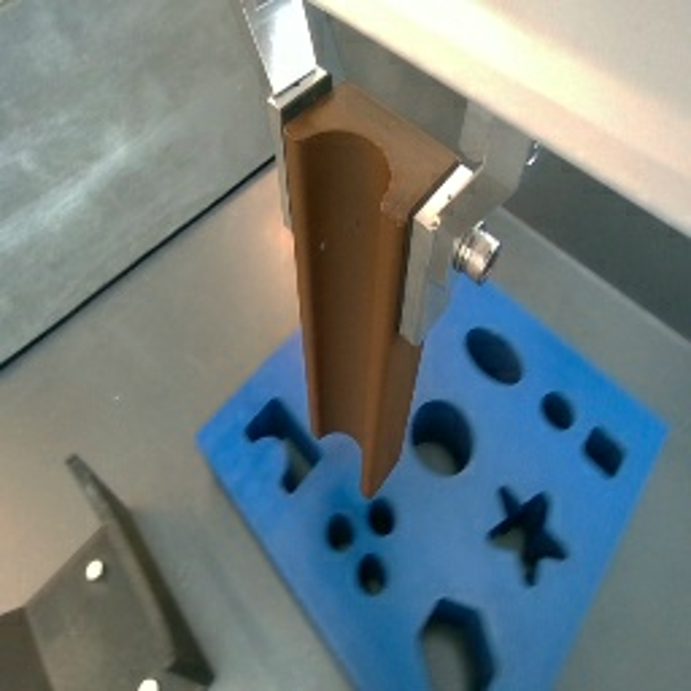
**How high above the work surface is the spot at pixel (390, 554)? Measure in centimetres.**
5.1 centimeters

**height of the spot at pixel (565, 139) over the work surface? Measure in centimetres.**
26.0 centimeters

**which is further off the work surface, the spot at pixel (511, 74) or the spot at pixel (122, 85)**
The spot at pixel (511, 74)

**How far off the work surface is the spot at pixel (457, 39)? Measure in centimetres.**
26.4 centimeters

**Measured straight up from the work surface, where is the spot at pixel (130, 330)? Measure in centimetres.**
0.0 centimeters

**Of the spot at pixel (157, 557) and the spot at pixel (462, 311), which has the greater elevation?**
The spot at pixel (462, 311)

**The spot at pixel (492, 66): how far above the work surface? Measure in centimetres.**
26.4 centimeters

